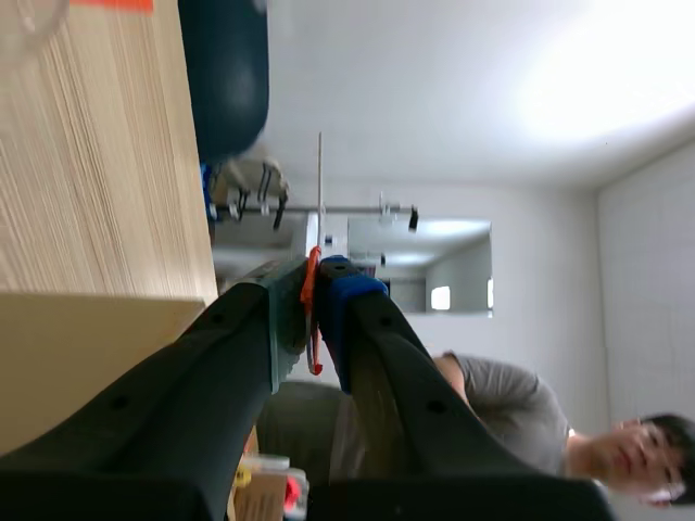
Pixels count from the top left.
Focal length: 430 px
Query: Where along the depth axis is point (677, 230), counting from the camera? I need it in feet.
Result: 6.3
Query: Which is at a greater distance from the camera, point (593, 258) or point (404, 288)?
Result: point (404, 288)
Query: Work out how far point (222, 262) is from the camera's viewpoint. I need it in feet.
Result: 7.6
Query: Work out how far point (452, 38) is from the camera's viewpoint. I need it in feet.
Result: 4.3
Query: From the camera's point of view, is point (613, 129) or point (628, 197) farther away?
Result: point (628, 197)
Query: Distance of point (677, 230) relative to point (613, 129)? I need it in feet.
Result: 1.9
